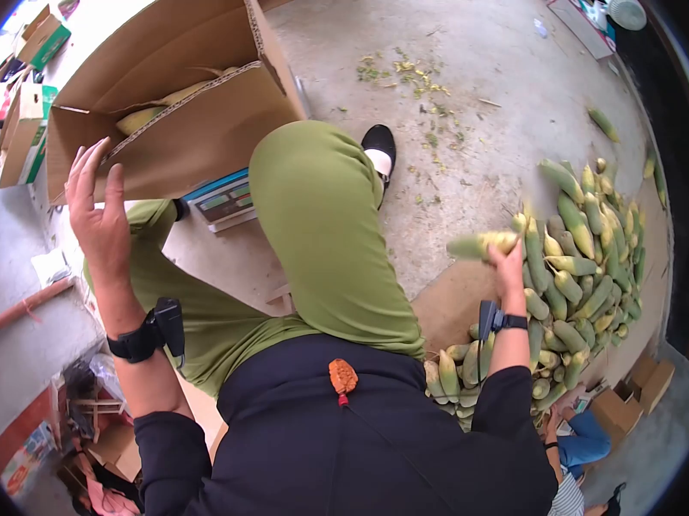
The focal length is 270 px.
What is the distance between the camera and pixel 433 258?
2.289 ft

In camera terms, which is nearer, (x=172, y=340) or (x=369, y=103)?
(x=172, y=340)

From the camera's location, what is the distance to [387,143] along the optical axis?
579 millimetres

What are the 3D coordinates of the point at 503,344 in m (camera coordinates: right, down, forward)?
(0.269, 0.145, 0.373)

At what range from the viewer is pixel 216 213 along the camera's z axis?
619 mm

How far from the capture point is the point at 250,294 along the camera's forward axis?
2.377 feet

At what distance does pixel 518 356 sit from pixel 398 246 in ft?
1.37

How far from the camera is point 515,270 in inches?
16.89

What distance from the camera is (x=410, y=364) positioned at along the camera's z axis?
339 mm

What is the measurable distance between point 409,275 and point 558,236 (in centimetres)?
51.0

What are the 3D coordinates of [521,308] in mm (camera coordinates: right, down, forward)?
(322, 91, 399)

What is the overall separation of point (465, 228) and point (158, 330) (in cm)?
71.5

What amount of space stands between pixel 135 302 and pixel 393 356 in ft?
1.06

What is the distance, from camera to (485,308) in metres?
0.42

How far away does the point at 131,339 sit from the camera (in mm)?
200

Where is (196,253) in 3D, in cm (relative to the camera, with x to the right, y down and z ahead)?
(-43.3, -1.3, 69.5)

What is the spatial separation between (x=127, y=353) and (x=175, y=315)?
0.243 feet

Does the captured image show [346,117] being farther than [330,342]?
Yes

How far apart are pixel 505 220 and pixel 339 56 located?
2.156 ft

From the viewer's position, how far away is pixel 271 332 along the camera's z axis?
1.170ft
